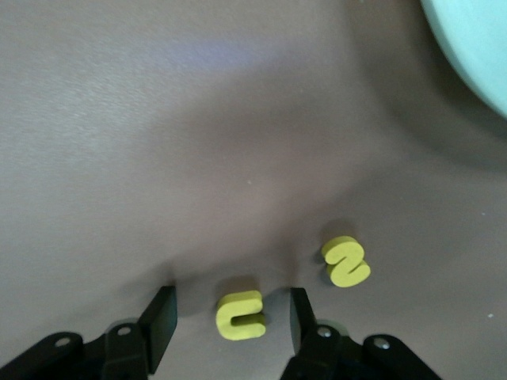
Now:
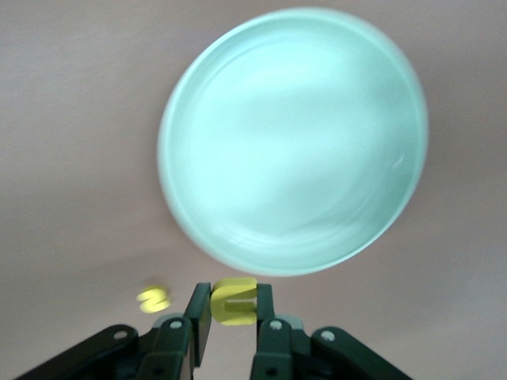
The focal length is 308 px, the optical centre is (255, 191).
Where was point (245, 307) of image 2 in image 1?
moved
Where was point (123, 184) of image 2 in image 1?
[283, 28]
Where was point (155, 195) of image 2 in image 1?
[342, 45]
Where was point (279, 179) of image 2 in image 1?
out of view
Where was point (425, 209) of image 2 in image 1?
out of view
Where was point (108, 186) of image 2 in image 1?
[256, 35]
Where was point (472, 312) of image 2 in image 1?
out of view
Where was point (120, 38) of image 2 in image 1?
out of view
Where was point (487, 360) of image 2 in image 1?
out of view
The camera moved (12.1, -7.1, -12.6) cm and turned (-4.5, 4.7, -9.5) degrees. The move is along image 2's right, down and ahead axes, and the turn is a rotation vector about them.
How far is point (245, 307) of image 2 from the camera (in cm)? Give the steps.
Same point in image 1: it moved, so can't triangulate
Estimated depth: about 15.3 cm
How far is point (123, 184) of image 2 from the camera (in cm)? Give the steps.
Same point in image 1: (283, 28)
Lens distortion: small
Without the rotation = (283, 28) rotated by (4.5, -4.7, 9.5) degrees = (288, 2)
Parallax in y = 2 - 184 = -182 px
Pixels from centre = 2 - 191 = -189 px
Depth = (focal length * move down - pixels from centre * move ahead) / parallax = (308 * (-7.1) - (-189) * (-12.6)) / (-182) = (-2186.8 - 2381.4) / (-182) = -4568.2 / (-182) = 25.1 cm
